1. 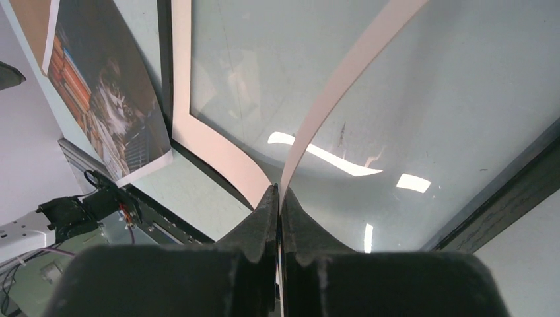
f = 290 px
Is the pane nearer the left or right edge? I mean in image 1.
right
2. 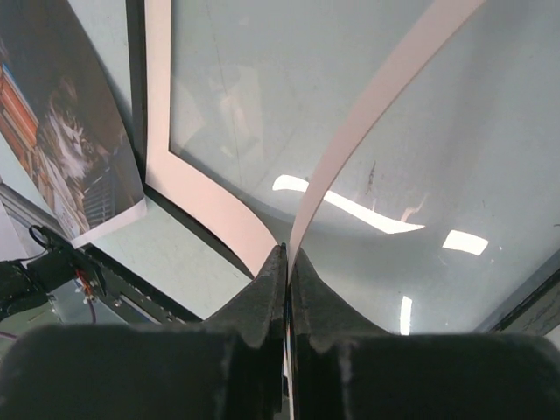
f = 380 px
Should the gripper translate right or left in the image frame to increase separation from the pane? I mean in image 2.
left
